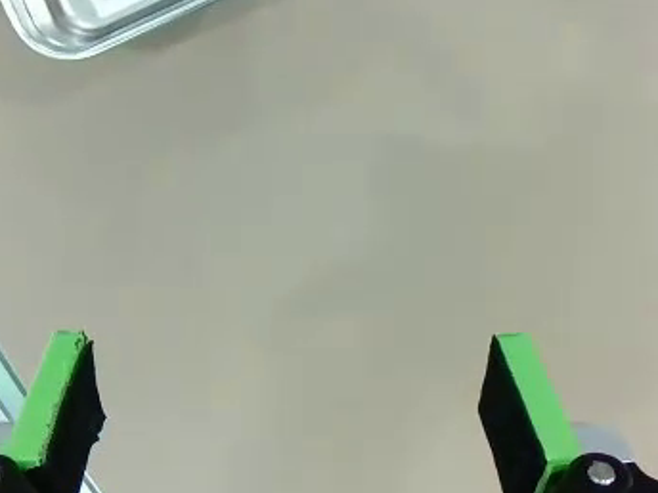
viewer distance to pixel column 257, row 364 ... 16.0 inches
measured depth of pixel column 475, row 488 ... 18.2 inches
pixel column 641, row 81 camera range ... 14.6 inches
depth reading for pixel column 77, row 430 ... 4.7 inches
